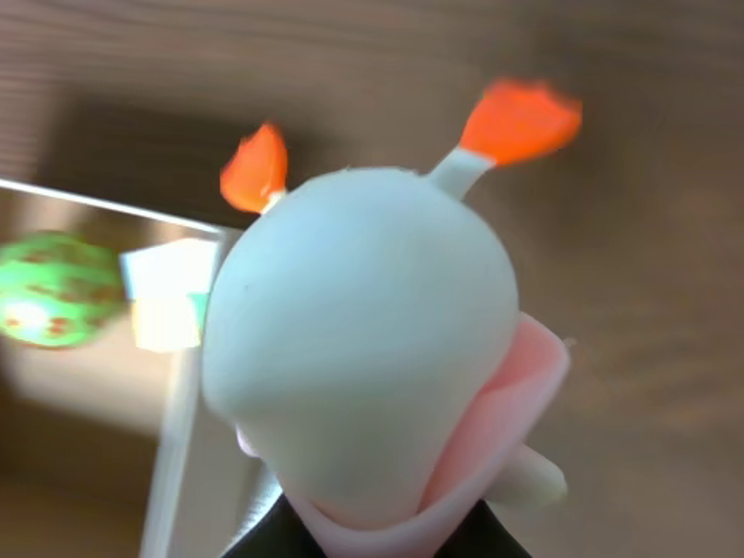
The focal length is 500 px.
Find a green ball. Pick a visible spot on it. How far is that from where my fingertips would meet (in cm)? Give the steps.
Where the fingertips would meet: pixel (378, 461), depth ≈ 9.5 cm
Green ball: pixel (48, 296), depth ≈ 24.9 cm
Forward = object depth - fingertip depth = 24.9 - 9.5 = 15.4 cm
Right of the fingertips ≈ -16.5 cm
Down from the fingertips ≈ -2.5 cm
Distance = √(forward² + right² + down²) = √(15.4² + (-16.5)² + (-2.5)²) = 22.7 cm
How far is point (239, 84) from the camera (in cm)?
30.0
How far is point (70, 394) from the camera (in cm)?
31.3
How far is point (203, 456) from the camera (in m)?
0.217
